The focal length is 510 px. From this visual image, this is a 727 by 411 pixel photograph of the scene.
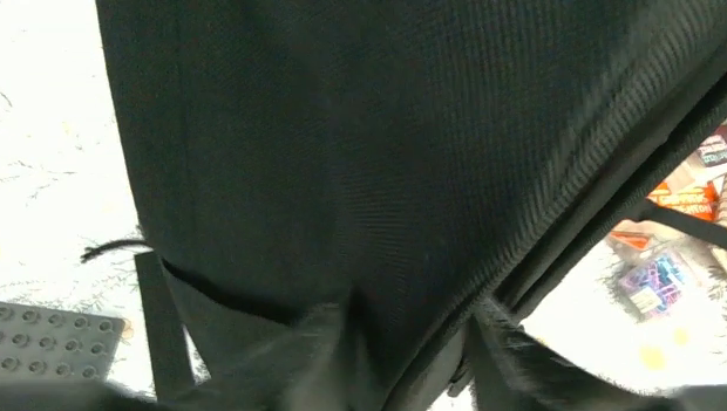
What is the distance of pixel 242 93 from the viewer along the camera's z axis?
139mm

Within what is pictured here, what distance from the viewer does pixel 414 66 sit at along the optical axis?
0.094 m

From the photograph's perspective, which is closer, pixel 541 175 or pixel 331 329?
pixel 541 175

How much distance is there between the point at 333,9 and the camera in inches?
4.19

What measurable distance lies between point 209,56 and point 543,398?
0.397 ft

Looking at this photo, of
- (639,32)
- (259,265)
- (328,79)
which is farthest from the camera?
(259,265)

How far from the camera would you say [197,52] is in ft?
0.475

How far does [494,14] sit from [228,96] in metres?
0.085

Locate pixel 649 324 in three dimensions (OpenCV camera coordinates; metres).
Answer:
(0.271, 0.113, 0.446)

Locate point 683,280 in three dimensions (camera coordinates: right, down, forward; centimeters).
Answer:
(28.8, 6.7, 42.1)

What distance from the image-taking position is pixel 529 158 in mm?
86

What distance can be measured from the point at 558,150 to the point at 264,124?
81 millimetres

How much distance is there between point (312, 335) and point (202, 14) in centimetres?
8.9

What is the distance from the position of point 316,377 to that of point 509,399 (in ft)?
0.109

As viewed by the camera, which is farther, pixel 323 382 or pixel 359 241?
pixel 359 241

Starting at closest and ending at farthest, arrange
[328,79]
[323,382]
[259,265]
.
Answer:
[323,382] < [328,79] < [259,265]

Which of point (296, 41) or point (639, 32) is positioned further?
point (296, 41)

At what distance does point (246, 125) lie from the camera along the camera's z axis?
14.3 centimetres

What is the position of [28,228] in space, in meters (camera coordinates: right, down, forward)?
(-0.247, 0.018, 0.398)

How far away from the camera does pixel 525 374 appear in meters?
0.078

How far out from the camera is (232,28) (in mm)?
132

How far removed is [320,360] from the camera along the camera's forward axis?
9.2 cm

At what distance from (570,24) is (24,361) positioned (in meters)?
0.394
